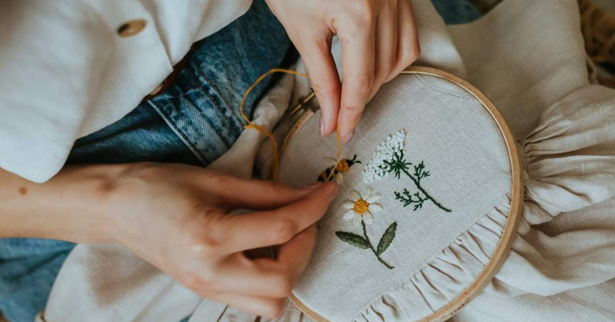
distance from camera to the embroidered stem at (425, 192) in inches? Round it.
14 inches
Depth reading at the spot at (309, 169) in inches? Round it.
16 inches
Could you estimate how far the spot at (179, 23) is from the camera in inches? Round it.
13 inches
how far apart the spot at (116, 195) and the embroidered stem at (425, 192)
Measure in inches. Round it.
7 inches
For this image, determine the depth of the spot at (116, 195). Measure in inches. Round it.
14 inches
